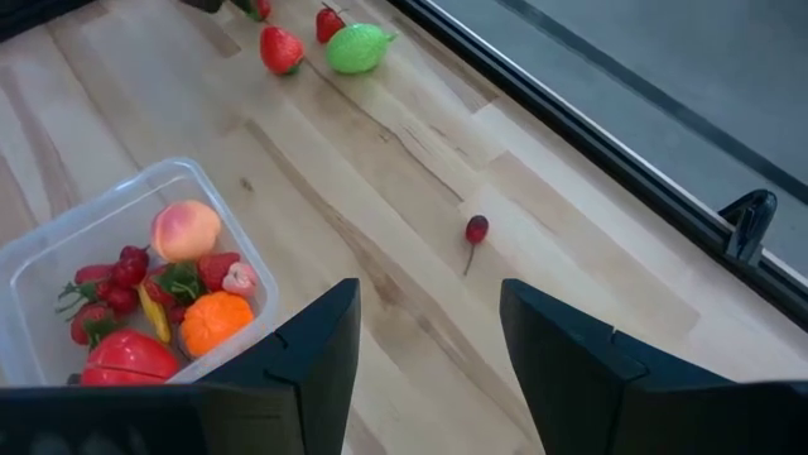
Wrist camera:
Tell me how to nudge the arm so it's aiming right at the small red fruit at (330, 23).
left: 3.7 inches / up: 4.2 inches
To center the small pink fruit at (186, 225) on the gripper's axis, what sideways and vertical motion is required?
left: 7.3 inches / down: 2.4 inches
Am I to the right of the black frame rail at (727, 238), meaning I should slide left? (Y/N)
N
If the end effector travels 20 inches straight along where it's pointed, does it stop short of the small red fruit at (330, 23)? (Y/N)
N
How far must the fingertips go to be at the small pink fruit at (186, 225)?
approx. 11.4 inches
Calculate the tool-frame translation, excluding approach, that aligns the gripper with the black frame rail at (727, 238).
right: 10.6 inches / down: 3.0 inches
